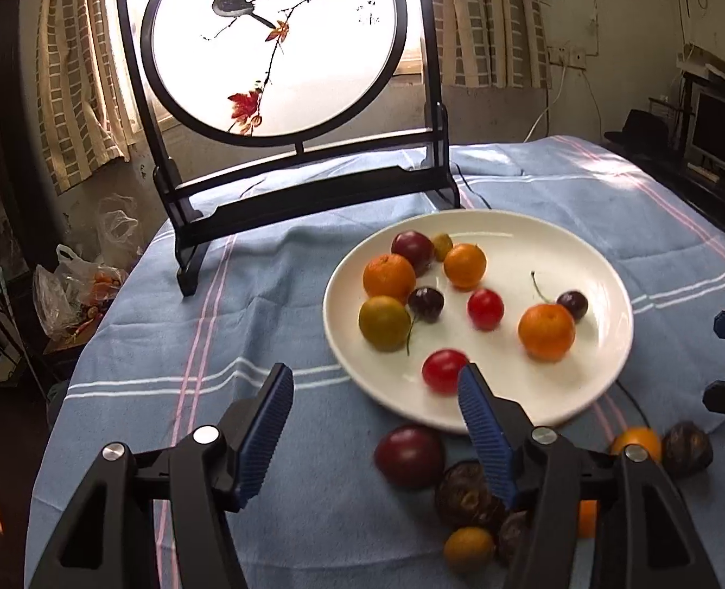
Input: Hey, which is nearer the camera, the white plate at x=586, y=251 or the surface at x=298, y=534?
Output: the surface at x=298, y=534
Input: Camera-to-round bird-painted screen at x=277, y=34 range in inches?
Output: 10.6 inches
Input: At what distance from the camera does the surface at x=180, y=96 appear in inches?
Output: 10.9 inches
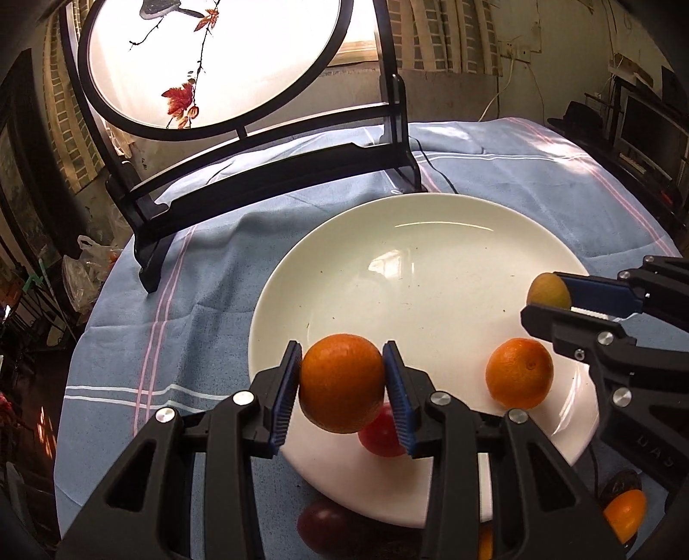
Input: Hey, which is nearer the camera, the surface at x=151, y=350 or the surface at x=342, y=98?
Output: the surface at x=151, y=350
Input: Camera-to-white plate at x=414, y=259 range in inches?
Output: 8.6 inches
Input: At what distance from the camera does the surface at x=283, y=213 appear in inches?
Output: 12.1 inches
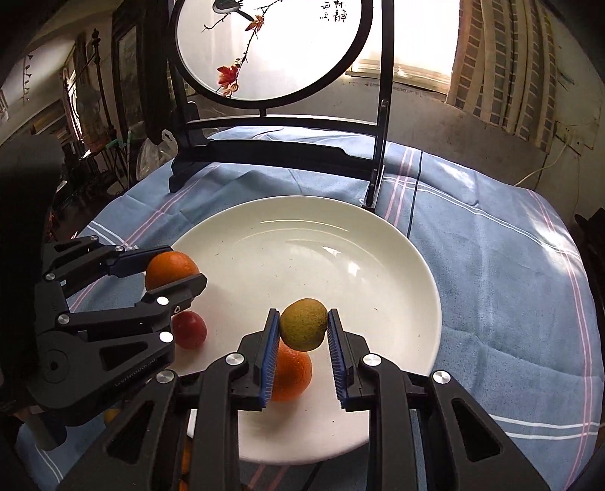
Input: Hey, which is nearer the camera, the surface at x=349, y=104 or the blue striped cloth at x=492, y=264?
Output: the blue striped cloth at x=492, y=264
Input: Camera-to-small yellow-green fruit at x=304, y=328 range in inches?
Output: 4.2 inches
Input: At what distance from the camera does the red round fruit at x=189, y=329 appear in inches?
Output: 6.1 inches
